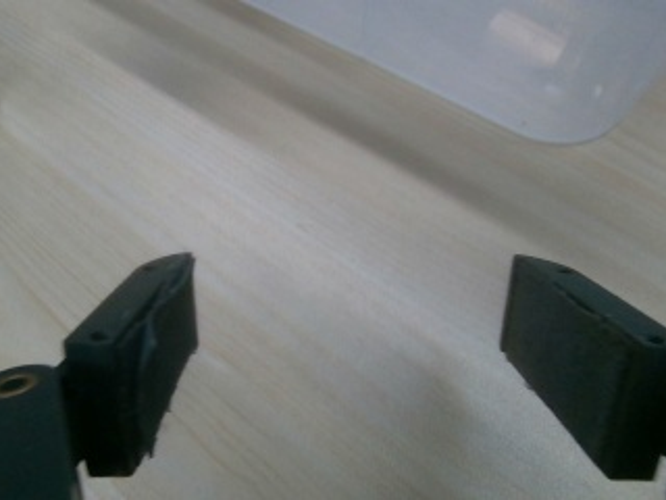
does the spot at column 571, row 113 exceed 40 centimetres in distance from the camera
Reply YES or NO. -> NO
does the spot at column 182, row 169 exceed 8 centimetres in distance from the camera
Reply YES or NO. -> YES
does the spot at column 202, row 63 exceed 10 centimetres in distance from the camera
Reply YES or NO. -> YES
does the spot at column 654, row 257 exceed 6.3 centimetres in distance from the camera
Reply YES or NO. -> YES
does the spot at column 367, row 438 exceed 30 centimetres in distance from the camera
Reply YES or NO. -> NO
